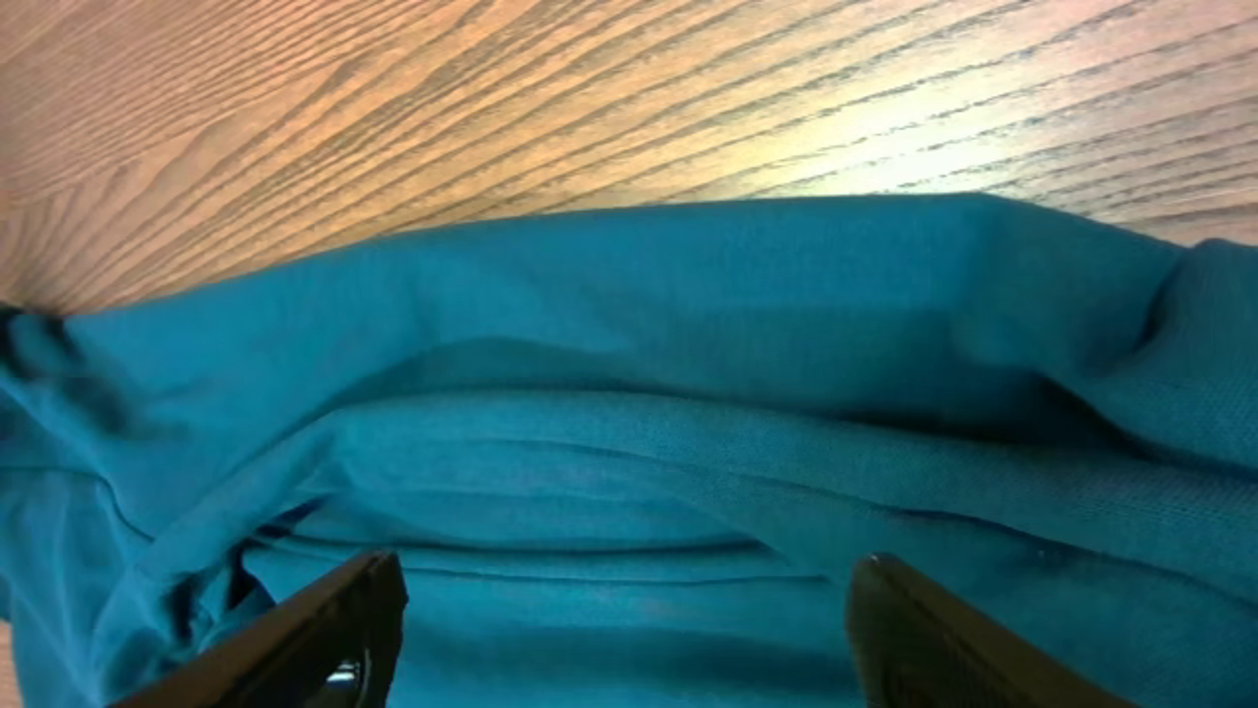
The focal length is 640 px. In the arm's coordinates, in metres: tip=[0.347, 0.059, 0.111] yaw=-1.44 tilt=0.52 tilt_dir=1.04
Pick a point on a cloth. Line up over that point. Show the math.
Cloth: pixel (653, 406)
Where the gripper would land: (758, 446)
Error right in the image ≈ -0.034 m
Error up in the image ≈ 0.007 m
Image right, in the arm's axes = (cos(yaw), sin(yaw)) = (cos(-1.44), sin(-1.44)) = (0.130, -0.991)
Image up, in the arm's axes = (-sin(yaw), cos(yaw)) = (0.991, 0.130)
Move = error right * image right + error up * image up = -0.034 * (0.130, -0.991) + 0.007 * (0.991, 0.130) = (0.003, 0.035) m
Goal = tip + move = (0.347, 0.059) + (0.003, 0.035) = (0.350, 0.094) m
Distance to move = sqrt(0.003^2 + 0.035^2) = 0.035 m
Lined up before the move (within 0.02 m)? 0.035 >= 0.02, so no
